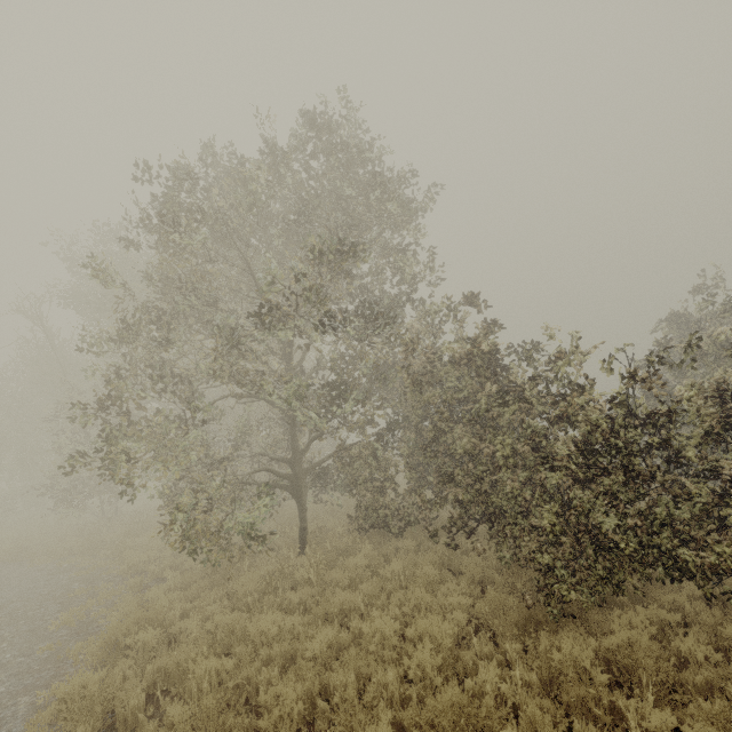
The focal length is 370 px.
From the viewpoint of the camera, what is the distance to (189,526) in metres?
7.42

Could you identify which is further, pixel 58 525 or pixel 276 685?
pixel 58 525

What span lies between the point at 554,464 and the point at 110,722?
7.25m

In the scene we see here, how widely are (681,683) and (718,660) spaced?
0.56m

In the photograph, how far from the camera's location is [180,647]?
6176mm

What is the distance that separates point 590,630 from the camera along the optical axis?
5.57 meters

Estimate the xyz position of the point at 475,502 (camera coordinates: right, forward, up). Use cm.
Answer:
(228, 765, -286)

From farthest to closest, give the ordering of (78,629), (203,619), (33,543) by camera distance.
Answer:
(33,543) > (78,629) > (203,619)

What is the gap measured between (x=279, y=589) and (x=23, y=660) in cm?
491

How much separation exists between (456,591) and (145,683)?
535 cm

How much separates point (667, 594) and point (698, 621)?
3.17 ft

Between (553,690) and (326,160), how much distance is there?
439 inches

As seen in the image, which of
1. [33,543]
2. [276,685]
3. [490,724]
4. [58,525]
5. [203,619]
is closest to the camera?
[490,724]

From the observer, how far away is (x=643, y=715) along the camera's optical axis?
155 inches

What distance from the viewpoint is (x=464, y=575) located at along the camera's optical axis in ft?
24.6

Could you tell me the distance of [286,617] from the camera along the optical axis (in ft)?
22.1

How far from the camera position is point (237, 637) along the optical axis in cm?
634

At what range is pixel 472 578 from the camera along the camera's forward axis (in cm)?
755

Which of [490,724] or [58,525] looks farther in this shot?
[58,525]

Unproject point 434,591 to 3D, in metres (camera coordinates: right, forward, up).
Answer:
(1.41, 7.61, -4.70)

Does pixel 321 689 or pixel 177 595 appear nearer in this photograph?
pixel 321 689

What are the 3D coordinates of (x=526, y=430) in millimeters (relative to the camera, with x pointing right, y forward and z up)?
(3055, 6957, -1228)

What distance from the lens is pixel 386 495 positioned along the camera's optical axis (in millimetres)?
10781
